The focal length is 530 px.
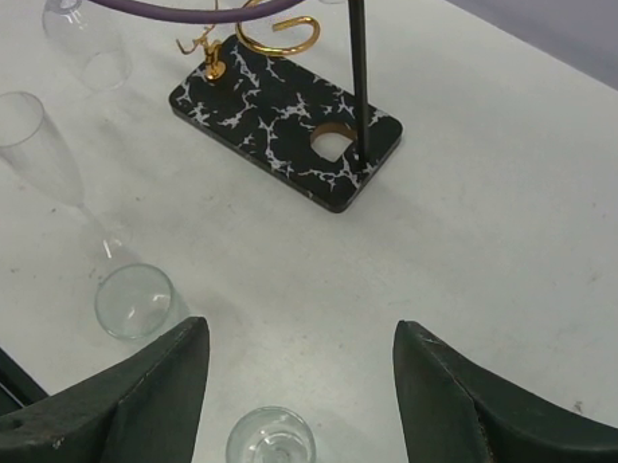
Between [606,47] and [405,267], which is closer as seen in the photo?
[405,267]

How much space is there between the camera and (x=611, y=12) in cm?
62.7

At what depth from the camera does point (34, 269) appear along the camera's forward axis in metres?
0.578

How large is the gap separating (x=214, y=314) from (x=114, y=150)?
24.7 cm

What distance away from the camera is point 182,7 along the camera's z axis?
2.446ft

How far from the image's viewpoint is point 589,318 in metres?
0.537

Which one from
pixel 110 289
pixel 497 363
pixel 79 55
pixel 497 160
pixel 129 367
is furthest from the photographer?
pixel 79 55

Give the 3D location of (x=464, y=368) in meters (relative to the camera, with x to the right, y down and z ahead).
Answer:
(0.031, 0.027, 0.102)

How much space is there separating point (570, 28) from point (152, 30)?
54.2 centimetres

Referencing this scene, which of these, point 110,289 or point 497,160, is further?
point 497,160

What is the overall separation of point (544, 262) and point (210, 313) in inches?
14.23

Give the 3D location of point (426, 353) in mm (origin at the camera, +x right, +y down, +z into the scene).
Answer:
(25, 26, 112)

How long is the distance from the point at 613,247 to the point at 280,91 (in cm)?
41.9

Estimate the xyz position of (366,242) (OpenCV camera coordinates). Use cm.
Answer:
(6.3, 1.3, 58.2)

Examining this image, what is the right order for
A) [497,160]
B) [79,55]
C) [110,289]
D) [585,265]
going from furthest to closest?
[79,55] > [497,160] > [585,265] > [110,289]

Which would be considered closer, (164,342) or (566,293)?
(164,342)

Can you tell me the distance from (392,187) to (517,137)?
0.168m

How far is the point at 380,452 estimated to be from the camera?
1.590 feet

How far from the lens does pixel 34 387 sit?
1.713ft

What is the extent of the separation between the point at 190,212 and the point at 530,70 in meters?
0.461

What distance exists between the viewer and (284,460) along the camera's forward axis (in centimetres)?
37.9

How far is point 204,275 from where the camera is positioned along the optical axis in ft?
1.867

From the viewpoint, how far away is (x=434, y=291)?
554mm
